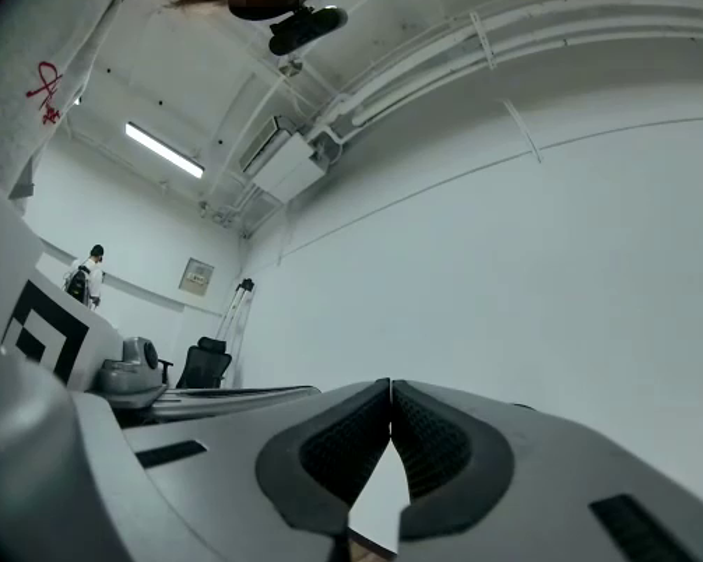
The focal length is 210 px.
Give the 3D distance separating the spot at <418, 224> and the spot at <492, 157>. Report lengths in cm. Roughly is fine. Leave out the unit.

56

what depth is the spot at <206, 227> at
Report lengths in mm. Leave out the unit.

3486

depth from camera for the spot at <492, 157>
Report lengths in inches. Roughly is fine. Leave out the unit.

34

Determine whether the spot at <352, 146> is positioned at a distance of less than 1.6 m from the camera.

no

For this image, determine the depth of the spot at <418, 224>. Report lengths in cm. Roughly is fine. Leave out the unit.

110

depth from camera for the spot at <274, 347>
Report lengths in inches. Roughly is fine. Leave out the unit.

73

